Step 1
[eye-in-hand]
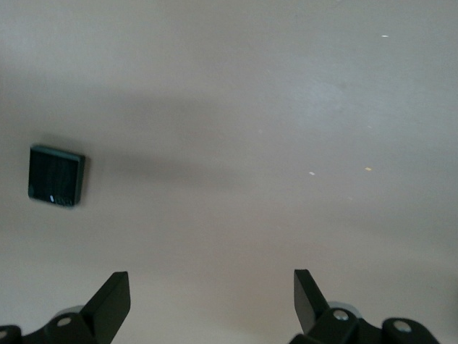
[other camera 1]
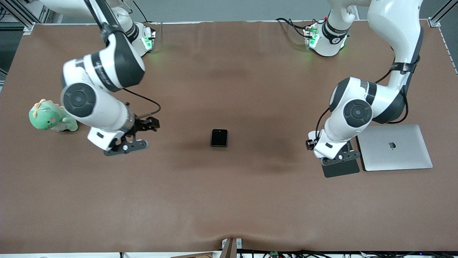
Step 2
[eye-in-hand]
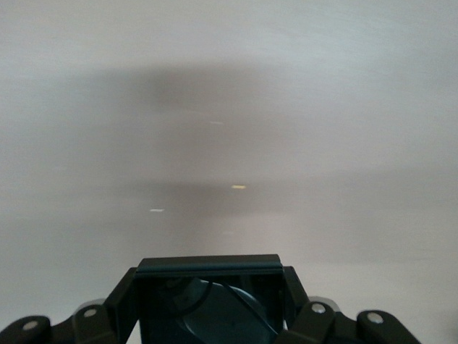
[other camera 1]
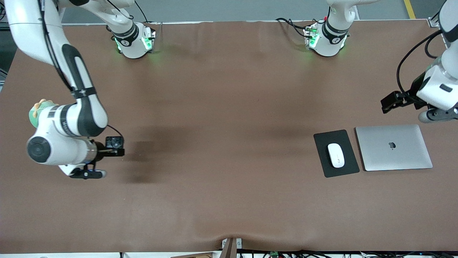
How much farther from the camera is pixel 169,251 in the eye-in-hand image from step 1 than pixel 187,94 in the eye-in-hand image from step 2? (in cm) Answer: 21.7
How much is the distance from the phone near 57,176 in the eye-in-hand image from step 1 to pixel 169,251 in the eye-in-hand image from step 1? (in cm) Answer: 20.0
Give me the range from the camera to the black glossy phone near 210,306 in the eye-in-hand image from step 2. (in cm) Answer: 13.8
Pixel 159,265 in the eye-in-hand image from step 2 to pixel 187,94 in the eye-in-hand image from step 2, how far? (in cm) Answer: 14.4
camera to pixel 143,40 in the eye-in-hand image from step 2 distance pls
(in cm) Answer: 22.1
